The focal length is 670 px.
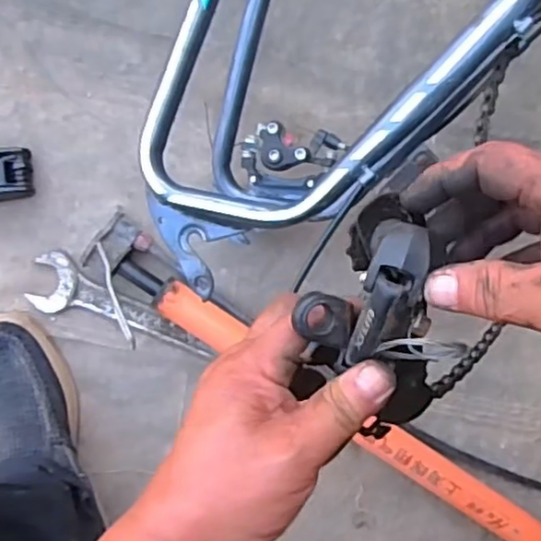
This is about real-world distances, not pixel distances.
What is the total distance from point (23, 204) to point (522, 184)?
1.656 feet

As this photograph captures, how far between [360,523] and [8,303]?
1.334 ft

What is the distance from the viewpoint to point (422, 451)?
63.1cm

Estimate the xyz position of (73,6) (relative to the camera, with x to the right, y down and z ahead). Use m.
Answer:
(-0.178, -0.241, 0.622)

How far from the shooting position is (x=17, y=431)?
0.62m

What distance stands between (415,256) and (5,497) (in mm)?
405

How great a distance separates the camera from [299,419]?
0.30 meters

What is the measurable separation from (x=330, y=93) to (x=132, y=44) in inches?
7.43

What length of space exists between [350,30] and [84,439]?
471 millimetres

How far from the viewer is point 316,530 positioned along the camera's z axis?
0.68 metres

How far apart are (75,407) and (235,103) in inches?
13.05

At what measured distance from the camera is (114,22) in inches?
24.53

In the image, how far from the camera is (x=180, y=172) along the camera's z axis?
2.127 ft

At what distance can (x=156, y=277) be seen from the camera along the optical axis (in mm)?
634

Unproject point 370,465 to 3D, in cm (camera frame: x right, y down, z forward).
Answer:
(10.3, 19.9, 67.5)

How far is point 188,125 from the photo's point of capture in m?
0.64

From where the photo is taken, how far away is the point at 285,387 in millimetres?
309

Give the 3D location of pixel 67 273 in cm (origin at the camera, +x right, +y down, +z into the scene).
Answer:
(-18.9, 0.2, 64.9)
